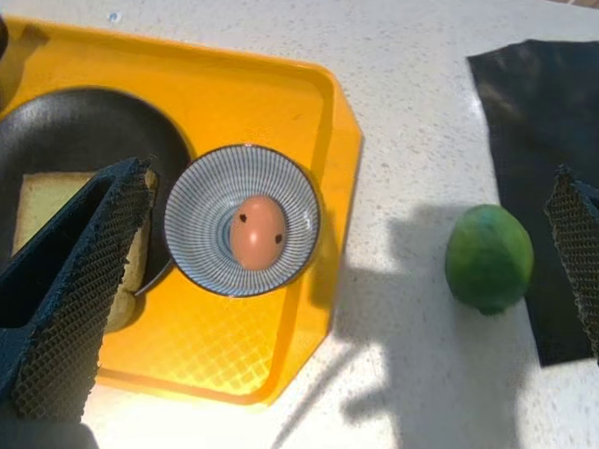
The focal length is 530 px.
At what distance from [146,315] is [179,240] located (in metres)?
0.078

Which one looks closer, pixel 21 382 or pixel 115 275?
pixel 21 382

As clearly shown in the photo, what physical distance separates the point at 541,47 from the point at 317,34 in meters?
0.210

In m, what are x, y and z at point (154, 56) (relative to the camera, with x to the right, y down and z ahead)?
(-0.135, -0.156, 0.486)

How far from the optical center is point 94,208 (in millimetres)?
107

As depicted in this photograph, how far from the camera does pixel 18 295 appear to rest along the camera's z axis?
86 mm

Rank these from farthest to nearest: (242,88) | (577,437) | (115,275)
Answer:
(242,88) → (577,437) → (115,275)

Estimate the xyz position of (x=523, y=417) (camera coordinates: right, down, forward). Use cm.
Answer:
(17.1, 14.8, 40.8)

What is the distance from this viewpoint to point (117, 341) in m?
0.424

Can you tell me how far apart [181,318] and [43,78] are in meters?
0.260

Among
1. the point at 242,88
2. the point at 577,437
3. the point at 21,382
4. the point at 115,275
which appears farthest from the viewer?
the point at 242,88

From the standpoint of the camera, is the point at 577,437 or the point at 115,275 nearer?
the point at 115,275

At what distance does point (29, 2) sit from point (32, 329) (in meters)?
0.542

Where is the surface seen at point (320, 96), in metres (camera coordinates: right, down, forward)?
(0.019, -0.117, 0.479)

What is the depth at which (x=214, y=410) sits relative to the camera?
0.413m

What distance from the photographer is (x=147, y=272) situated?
1.380 ft

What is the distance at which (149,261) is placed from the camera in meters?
0.423

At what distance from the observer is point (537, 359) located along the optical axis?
1.373 feet

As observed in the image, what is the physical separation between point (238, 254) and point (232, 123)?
0.433ft

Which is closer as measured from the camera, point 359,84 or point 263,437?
point 263,437

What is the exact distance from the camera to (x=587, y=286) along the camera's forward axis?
0.108 meters

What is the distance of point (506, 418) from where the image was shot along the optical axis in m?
0.408

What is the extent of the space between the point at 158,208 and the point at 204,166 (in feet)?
0.205
